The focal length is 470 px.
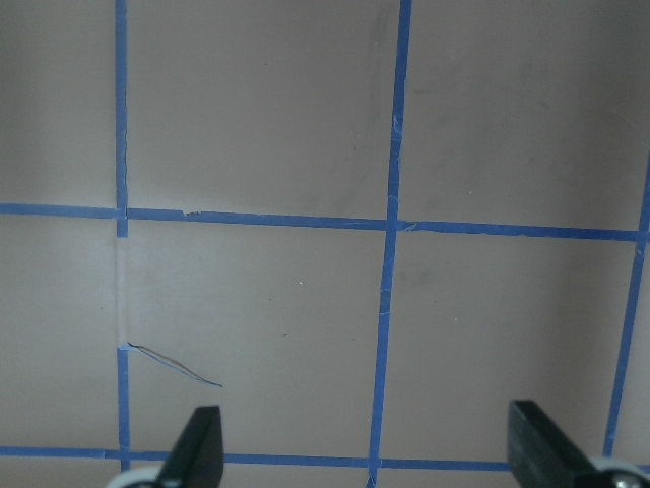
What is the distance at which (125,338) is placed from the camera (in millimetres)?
446

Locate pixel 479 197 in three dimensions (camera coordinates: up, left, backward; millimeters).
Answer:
(42, -140, -433)

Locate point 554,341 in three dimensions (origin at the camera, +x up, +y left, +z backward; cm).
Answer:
(-9.4, -22.0, -45.8)

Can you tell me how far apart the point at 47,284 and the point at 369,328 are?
11.91 inches

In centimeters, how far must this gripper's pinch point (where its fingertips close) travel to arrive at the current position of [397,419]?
33.3

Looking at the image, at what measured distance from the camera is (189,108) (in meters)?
0.414

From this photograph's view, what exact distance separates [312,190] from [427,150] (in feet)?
0.358

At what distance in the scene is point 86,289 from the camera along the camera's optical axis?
1.435 feet

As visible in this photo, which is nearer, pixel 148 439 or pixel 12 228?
pixel 12 228

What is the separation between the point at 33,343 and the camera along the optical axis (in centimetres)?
44.5

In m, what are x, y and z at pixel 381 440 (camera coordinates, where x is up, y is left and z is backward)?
(-0.196, -0.054, -0.470)

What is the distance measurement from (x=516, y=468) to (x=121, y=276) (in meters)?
0.388

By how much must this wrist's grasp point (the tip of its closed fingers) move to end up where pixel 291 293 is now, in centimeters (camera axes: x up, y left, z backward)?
(1.1, 4.5, -28.3)

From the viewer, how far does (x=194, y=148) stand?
419 mm

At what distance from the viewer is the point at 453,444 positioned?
1.551ft

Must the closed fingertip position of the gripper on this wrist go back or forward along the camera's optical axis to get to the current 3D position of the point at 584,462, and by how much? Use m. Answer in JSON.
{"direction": "back", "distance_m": 0.049}

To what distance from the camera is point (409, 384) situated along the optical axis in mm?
461

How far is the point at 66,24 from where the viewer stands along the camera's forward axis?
400mm

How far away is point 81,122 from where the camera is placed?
16.27 inches

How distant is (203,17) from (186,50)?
3.1 cm

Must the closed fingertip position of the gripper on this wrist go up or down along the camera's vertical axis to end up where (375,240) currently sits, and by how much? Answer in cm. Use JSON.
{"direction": "up", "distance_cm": 6.1}

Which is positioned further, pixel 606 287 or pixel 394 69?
pixel 606 287

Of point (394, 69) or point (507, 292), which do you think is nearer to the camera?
point (394, 69)

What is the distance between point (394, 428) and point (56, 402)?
330 mm

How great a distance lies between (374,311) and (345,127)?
172mm
